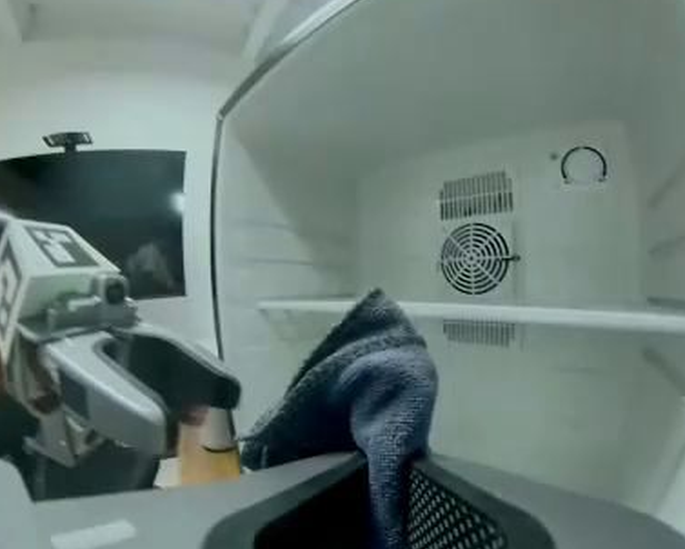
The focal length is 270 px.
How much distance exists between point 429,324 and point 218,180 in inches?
11.59

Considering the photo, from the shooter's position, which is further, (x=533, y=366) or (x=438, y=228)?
(x=438, y=228)

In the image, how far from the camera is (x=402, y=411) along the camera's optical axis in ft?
0.289

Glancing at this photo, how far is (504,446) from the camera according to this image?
0.805ft

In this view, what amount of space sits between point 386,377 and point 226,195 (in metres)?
0.264

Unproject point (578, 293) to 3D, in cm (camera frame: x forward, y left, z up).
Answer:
(20.2, -22.3, -1.1)

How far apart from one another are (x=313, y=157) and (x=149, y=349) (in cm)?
28.3

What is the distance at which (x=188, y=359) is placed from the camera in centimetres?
18.0

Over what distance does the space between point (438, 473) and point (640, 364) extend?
0.257m

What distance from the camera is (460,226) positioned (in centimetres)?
30.0

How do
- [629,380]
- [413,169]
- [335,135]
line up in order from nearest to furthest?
[629,380], [335,135], [413,169]

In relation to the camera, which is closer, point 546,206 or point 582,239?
point 582,239

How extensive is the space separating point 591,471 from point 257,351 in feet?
1.286

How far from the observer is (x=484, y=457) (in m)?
0.260

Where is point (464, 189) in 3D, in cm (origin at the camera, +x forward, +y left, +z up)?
(30.1, -14.0, 10.4)

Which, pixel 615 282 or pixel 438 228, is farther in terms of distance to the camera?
pixel 438 228

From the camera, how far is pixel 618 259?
17.7 centimetres

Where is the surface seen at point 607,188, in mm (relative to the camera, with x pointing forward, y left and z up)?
(187, -245, 94)

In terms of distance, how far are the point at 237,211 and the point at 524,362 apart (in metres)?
0.349

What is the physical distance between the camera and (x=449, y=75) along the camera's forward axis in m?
0.198

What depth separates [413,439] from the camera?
3.31 inches

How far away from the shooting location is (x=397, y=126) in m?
0.284

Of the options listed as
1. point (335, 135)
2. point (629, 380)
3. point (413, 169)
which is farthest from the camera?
point (413, 169)
